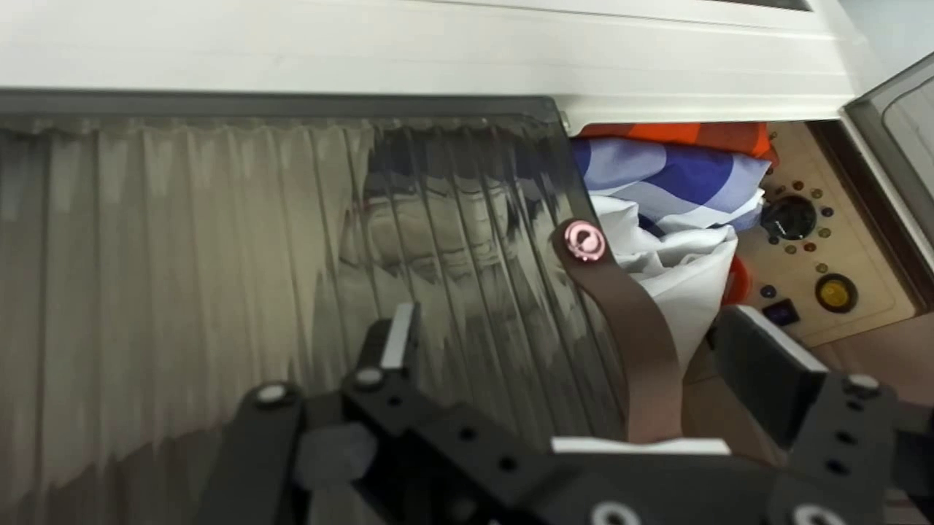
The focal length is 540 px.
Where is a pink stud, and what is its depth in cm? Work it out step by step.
Position in the image: (585, 240)
Edge pixels: (568, 225), (600, 257)
Span in the image = sqrt((600 - 568)^2 + (257 - 225)^2) = 45 px
Physical span: about 1.5 cm
Depth = focal length * physical span / span in the image = 540 * 1.5 / 45 = 18.0 cm
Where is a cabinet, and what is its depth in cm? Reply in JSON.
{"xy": [327, 47], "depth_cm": 18.4}
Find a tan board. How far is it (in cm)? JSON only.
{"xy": [875, 251], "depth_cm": 28.2}
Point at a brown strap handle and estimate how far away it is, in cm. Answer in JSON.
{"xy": [649, 349], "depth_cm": 16.9}
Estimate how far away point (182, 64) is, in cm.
16.5
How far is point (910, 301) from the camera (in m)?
0.27
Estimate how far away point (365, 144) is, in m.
0.18
